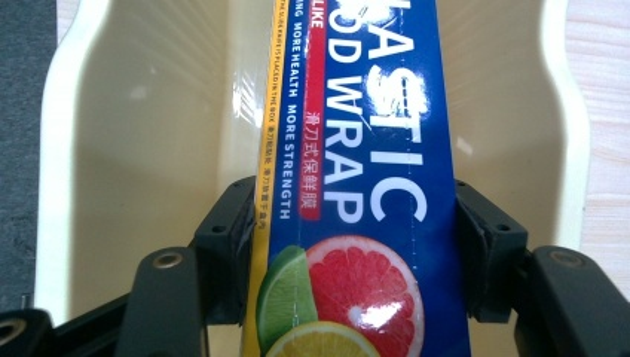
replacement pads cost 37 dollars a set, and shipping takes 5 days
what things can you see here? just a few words plastic wrap box, cream bin, black gripper
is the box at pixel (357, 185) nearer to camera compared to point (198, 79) yep
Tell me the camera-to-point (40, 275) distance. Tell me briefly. It's 9.0 cm away.
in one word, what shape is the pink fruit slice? round
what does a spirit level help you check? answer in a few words if a surface is level
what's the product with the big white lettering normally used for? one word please wrapping
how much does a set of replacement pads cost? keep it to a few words 37 dollars
